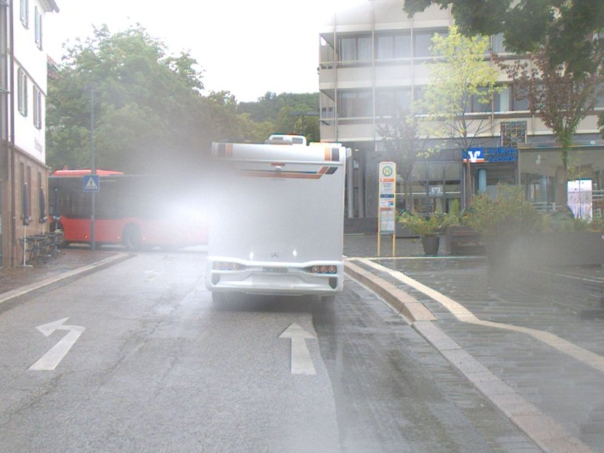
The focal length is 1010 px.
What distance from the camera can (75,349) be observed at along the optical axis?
1132 cm

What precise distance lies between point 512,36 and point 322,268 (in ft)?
15.4

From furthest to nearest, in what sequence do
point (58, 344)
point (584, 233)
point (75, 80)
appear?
point (75, 80), point (584, 233), point (58, 344)

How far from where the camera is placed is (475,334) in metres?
12.9

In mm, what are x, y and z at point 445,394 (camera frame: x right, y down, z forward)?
(1266, 1420, 8899)

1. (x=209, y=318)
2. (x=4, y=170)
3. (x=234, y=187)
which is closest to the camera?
(x=209, y=318)

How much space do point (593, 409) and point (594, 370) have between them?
7.14ft

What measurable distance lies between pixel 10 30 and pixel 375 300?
14292 mm

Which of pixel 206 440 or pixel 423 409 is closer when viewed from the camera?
pixel 206 440

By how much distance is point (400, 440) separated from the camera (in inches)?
277

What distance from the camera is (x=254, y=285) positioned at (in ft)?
52.6

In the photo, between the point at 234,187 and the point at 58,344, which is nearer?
the point at 58,344

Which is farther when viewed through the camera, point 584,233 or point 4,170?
point 4,170

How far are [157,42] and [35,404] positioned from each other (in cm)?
6373

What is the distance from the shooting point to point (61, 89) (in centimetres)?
6148

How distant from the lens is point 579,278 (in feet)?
59.6

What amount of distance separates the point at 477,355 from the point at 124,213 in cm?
2825

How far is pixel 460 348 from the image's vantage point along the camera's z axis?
1184 centimetres

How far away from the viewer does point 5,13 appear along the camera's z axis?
27407 millimetres

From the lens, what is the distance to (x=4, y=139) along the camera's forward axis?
27.3 meters

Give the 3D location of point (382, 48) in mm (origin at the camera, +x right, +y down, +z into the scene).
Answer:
(5305, -11211, 66338)

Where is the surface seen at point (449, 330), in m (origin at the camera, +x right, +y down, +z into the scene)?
(1.97, 1.33, 13.49)

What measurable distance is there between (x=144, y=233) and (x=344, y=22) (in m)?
30.7
